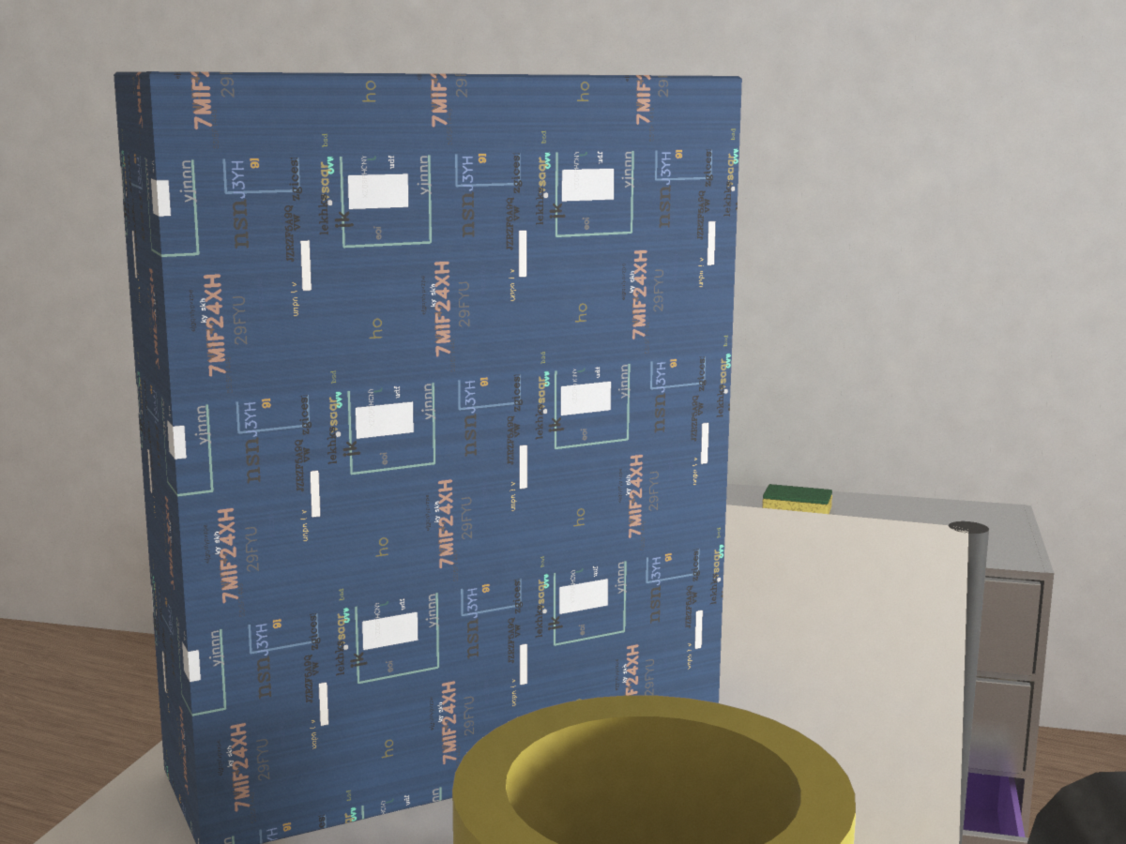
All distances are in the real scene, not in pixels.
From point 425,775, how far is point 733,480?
2.656 metres

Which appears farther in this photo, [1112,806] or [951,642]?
[951,642]

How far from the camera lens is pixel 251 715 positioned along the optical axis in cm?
39.9

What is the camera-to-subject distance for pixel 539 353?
0.414 m

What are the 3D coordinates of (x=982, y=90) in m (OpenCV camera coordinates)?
(0.846, -0.669, 2.739)

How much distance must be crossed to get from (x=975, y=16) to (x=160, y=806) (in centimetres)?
263.9

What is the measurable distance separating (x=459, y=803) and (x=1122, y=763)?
286.2 cm

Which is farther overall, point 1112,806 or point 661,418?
point 1112,806

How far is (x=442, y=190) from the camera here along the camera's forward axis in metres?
0.389

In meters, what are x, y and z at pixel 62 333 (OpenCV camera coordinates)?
(-1.233, -0.218, 3.347)

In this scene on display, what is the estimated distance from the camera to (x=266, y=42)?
3.053 m

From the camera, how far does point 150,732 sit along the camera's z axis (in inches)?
116.91

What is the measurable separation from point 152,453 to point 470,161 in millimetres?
129

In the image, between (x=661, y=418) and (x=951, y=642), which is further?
(x=951, y=642)

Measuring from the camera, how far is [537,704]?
1.452 ft

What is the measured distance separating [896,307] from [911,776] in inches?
99.37

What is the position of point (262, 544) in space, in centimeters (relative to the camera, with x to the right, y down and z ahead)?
(-8.6, 3.5, 38.8)

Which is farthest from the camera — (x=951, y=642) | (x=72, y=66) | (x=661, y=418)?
(x=72, y=66)

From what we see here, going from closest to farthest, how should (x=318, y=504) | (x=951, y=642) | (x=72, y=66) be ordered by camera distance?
(x=318, y=504) → (x=951, y=642) → (x=72, y=66)

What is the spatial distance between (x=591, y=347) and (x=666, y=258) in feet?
0.122

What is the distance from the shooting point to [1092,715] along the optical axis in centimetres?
299.3

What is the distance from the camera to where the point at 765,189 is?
2883mm

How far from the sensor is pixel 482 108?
38.9 cm
